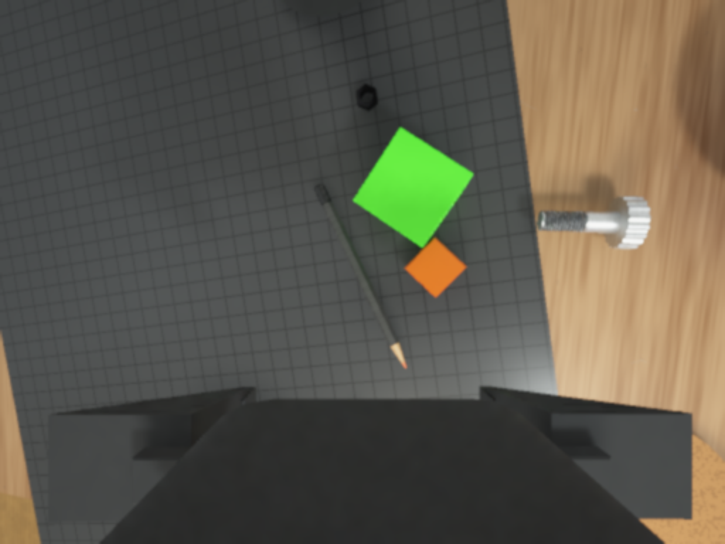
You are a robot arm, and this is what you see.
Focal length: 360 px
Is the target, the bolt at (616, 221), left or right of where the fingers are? Relative to my fingers, the bolt at (616, 221) is on my right.
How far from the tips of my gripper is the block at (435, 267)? From the fingertips, the distance to the block at (435, 267) comes to 99 mm.
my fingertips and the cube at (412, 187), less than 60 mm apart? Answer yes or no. no
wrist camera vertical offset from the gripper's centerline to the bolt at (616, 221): The TCP, moving up or down in the tool frame to center on the bolt at (616, 221), needs to go 76 mm up.
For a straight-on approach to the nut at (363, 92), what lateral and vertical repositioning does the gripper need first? The gripper is lined up with the nut at (363, 92) once it moves 1 mm to the left and 164 mm up.
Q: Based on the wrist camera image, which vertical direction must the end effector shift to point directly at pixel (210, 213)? Seen from the hand camera, aiming at pixel (210, 213) calls for a shift up.
